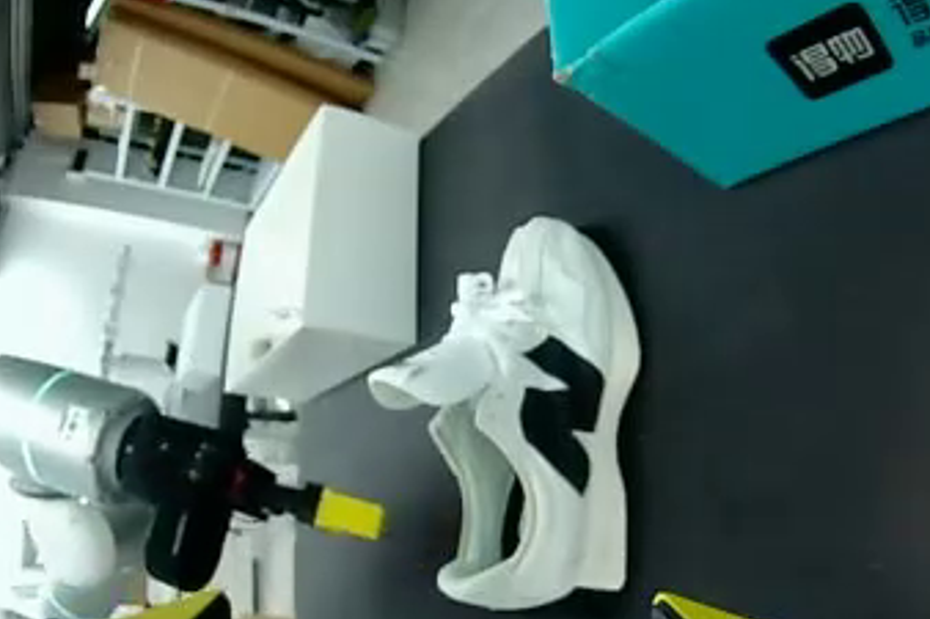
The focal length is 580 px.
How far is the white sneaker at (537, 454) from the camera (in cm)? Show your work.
True size ~ 23.2 cm
Edge pixels: (475, 277), (584, 586)
Apparent size = sqrt((584 - 475)**2 + (586 - 277)**2) = 328 px
Distance from the camera = focal length * true size / apparent size = 580 * 23.2 / 328 = 41.0 cm
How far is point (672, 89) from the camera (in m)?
0.25
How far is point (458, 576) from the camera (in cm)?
37.8
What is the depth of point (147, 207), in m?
4.48
